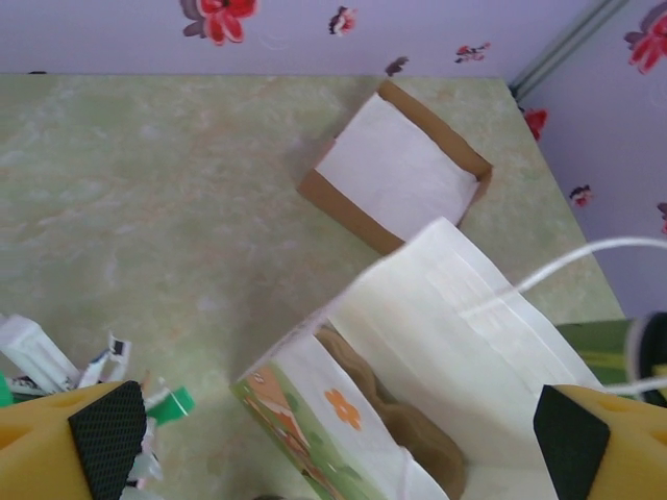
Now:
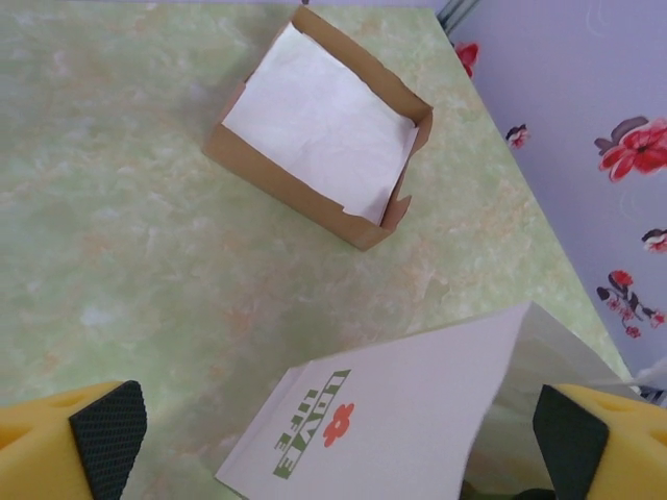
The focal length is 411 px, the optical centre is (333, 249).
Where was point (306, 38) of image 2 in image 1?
[388, 104]
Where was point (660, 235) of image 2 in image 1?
out of view
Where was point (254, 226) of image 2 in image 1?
[330, 251]
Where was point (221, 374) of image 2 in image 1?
hidden
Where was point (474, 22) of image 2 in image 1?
[544, 91]
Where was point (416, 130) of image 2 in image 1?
[477, 184]
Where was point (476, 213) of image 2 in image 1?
[530, 262]
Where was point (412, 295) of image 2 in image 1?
hidden
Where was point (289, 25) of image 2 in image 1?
[374, 94]
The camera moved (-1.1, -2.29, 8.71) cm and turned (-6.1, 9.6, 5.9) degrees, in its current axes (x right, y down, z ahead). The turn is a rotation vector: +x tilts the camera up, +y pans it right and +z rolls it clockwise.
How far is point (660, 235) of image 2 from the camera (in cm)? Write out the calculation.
Match in image 1: out of view, so can't triangulate
Depth by eye ≈ 60.2 cm
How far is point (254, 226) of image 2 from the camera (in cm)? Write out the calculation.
Match in image 1: (330, 251)
Lens distortion: small
With the camera's turn undone = (330, 251) rotated by (6.1, -9.6, -5.9) degrees = (258, 211)
Shift in y = 211 − 226 = -15 px
Pixels from centre = 211 − 249 = -38 px
Depth = (focal length × move down − pixels from centre × move ahead) ÷ shift = (411 × (-2.29) − (-38) × 8.71) ÷ (-15) = (-941.19 − (-330.98)) ÷ (-15) = -610.21 ÷ (-15) = 40.7 cm
